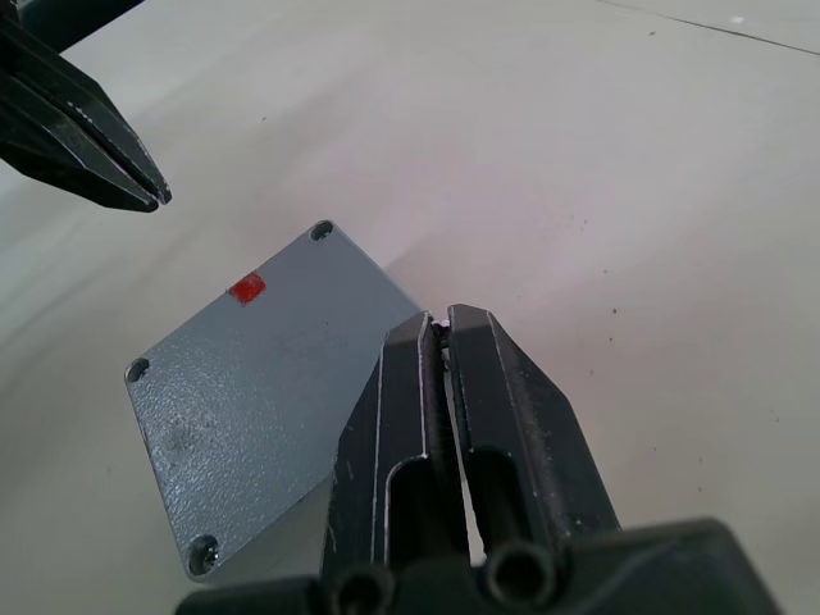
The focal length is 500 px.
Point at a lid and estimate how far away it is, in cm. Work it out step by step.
Location: (258, 399)
Edge pixels: (157, 481), (401, 289)
Apparent size = sqrt((401 - 157)^2 + (481 - 289)^2) = 310 px
True size ≈ 7.4 cm
Distance from the camera = focal length * true size / apparent size = 500 * 7.4 / 310 = 11.9 cm
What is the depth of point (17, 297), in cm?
22.2
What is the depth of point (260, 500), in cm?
10.6
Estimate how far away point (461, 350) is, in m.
0.08
